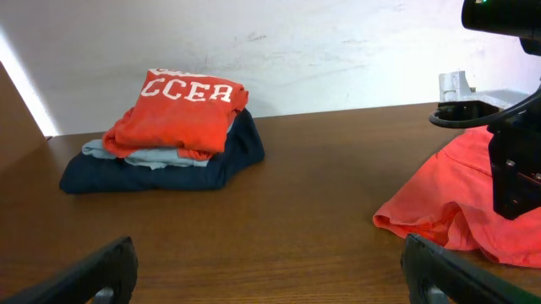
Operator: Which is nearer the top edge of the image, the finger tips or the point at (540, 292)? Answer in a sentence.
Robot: The finger tips are closer to the top edge than the point at (540, 292).
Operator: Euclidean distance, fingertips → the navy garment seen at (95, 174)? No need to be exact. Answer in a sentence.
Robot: The gap between the jaw tips and the navy garment is about 41 centimetres.
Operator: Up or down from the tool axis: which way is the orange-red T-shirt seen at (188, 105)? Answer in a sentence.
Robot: In the end effector's frame, pointing straight at the orange-red T-shirt seen at (188, 105) requires the gripper to move down.
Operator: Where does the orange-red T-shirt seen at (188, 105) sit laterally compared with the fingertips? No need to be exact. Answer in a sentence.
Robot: The sideways correction needed to align the end effector with the orange-red T-shirt seen at (188, 105) is 13 centimetres left.
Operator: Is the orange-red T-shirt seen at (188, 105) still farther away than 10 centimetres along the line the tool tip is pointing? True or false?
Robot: true
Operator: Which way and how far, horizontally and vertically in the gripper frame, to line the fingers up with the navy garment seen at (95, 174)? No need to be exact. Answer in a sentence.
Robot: To center the navy garment seen at (95, 174) on the tool axis, the gripper moves 27 centimetres left and 14 centimetres down.
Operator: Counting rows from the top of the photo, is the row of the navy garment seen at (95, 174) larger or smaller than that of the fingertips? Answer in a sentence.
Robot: The row number is smaller for the navy garment seen at (95, 174).
